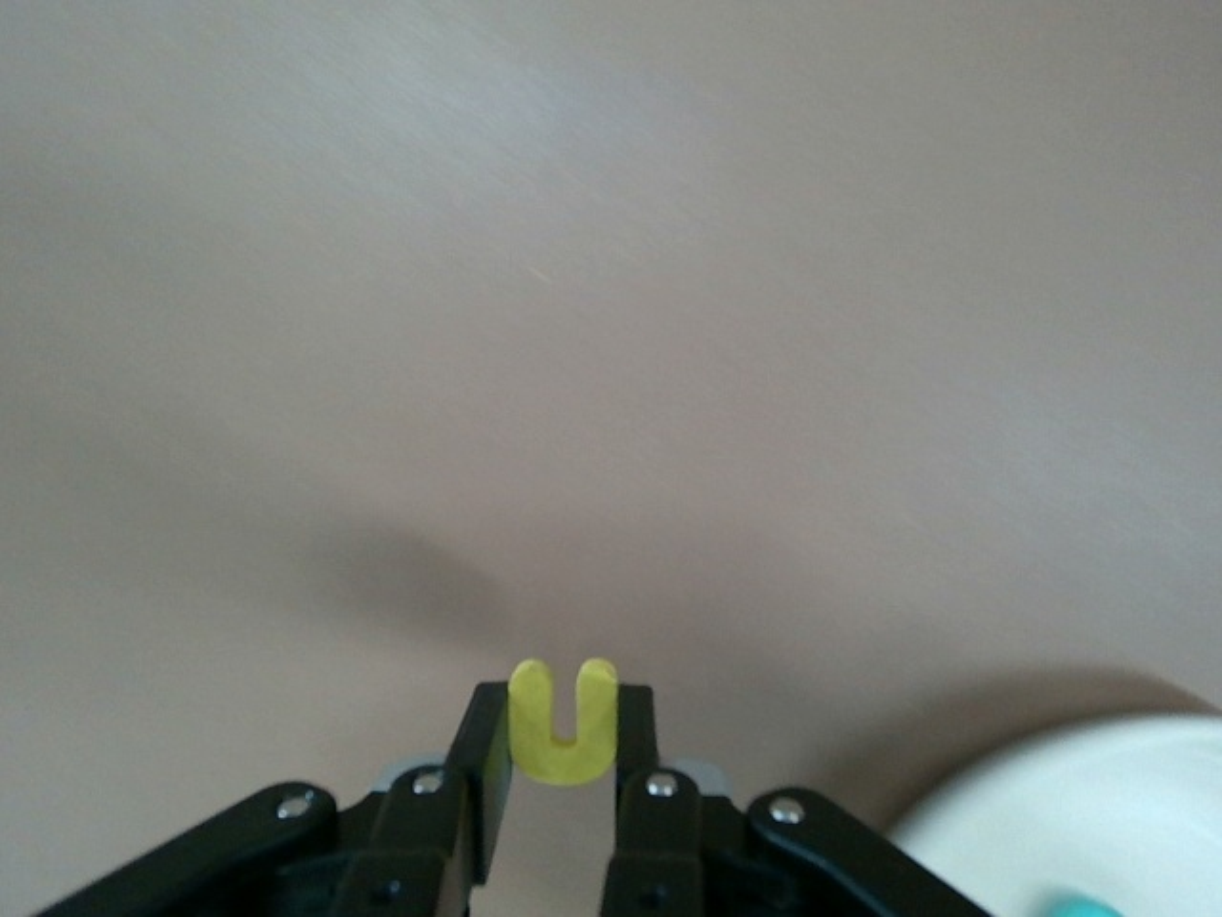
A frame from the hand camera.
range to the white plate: 0.223 m
